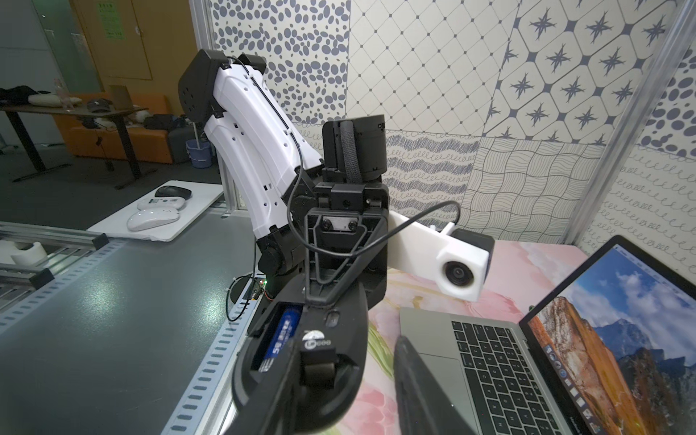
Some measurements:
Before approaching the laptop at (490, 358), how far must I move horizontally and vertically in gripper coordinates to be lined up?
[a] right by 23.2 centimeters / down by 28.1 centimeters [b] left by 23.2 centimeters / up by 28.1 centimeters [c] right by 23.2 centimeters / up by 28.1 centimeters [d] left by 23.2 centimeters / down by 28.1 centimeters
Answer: a
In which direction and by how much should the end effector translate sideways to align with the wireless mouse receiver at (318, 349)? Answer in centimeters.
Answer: left by 1.2 centimeters
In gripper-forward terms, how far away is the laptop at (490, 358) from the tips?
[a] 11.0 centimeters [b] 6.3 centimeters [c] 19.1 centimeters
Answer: c
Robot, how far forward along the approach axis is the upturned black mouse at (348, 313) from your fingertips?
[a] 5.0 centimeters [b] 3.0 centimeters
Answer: b
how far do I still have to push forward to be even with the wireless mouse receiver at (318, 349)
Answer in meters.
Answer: 0.005 meters
